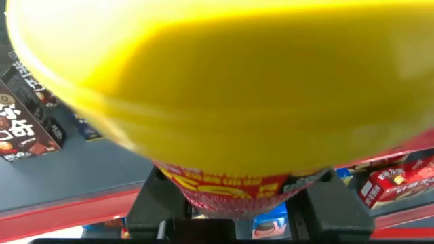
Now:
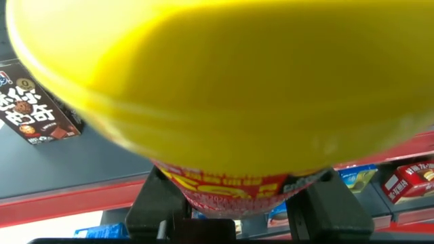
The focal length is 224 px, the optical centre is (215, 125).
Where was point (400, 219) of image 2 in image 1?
[377, 223]
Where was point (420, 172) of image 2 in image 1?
[390, 177]
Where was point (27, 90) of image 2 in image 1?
[6, 105]
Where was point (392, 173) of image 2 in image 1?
[366, 179]
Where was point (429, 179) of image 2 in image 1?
[399, 183]
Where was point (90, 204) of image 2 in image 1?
[68, 220]
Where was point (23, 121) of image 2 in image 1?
[0, 137]
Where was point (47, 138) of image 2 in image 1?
[25, 154]
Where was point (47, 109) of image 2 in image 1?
[27, 124]
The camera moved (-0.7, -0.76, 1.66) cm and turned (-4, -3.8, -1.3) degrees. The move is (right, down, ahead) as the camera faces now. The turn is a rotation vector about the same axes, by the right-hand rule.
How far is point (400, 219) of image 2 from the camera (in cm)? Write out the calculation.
Same point in image 1: (377, 223)
Lens distortion: small
With the camera's turn undone = (377, 223) rotated by (4, 3.8, 1.3) degrees = (393, 213)
Disparity in x = 393 - 400 = -7 px, too small to triangulate
Estimated depth ~ 64.7 cm
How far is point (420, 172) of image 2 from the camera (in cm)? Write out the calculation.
Same point in image 1: (390, 177)
Lens distortion: small
With the camera's turn undone = (390, 177) rotated by (4, 3.8, 1.3) degrees = (411, 167)
Disparity in x = 411 - 420 = -9 px, too small to triangulate
Estimated depth ~ 59.2 cm
